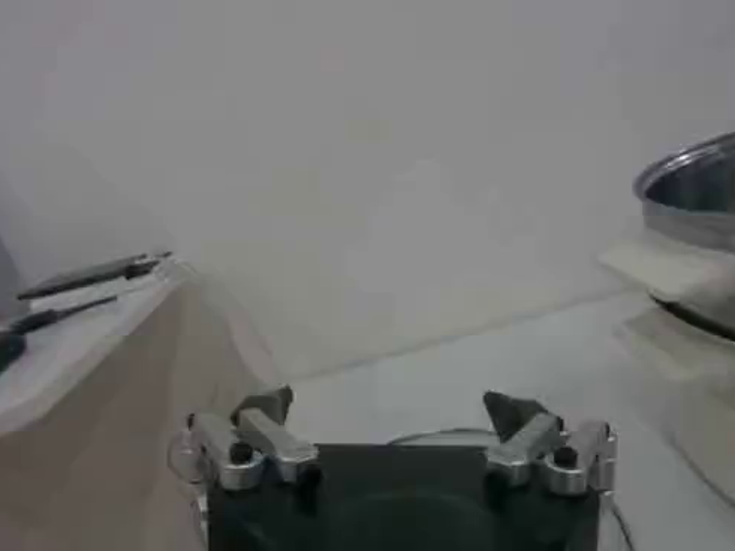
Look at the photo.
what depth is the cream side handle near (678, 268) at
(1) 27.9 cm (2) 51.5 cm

1

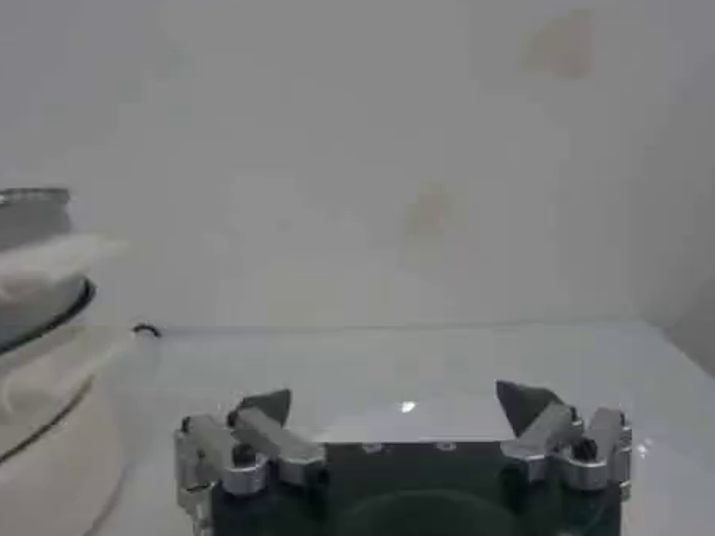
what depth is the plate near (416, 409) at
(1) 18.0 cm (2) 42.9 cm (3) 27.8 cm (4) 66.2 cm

2

